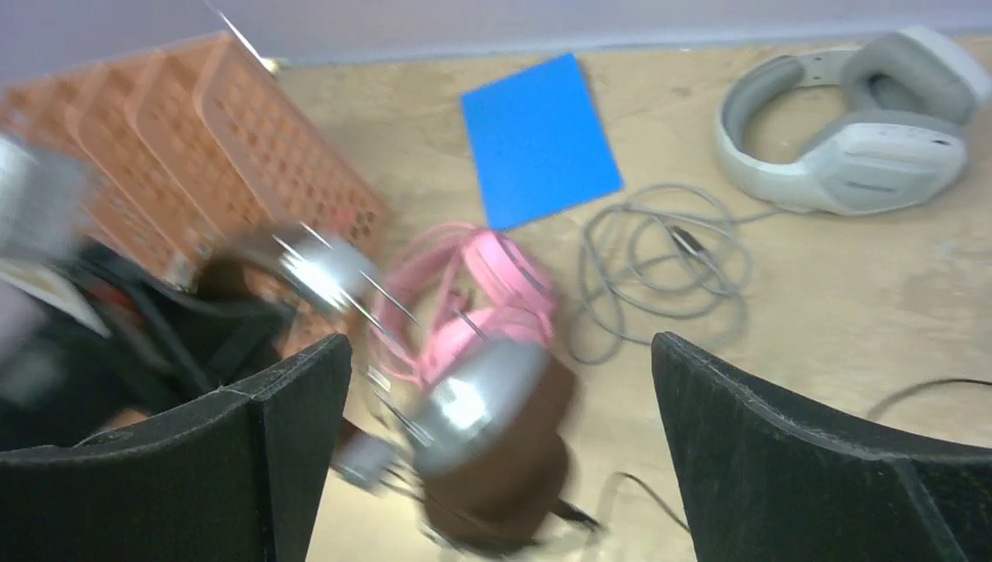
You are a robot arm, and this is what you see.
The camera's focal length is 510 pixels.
How far off is the pink headset from the hand's fingertips, in centimeters?
29.9 cm.
